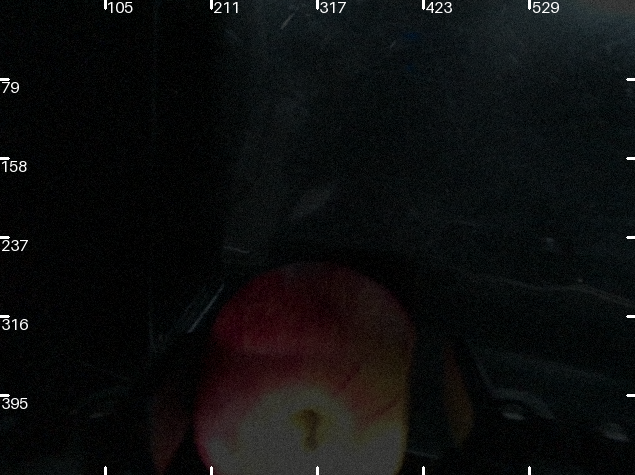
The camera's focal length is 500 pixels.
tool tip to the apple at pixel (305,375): 3.3cm
